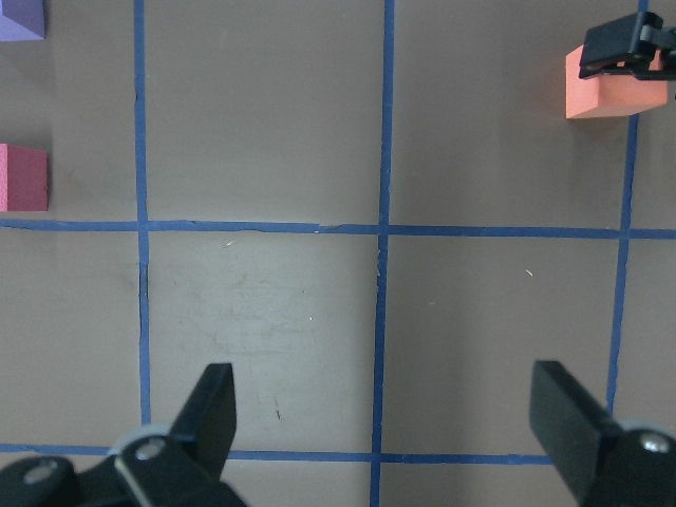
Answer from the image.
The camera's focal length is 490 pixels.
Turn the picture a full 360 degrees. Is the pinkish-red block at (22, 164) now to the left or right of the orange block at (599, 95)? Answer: left
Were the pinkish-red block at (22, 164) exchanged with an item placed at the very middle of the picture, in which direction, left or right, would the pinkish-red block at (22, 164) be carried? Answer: right
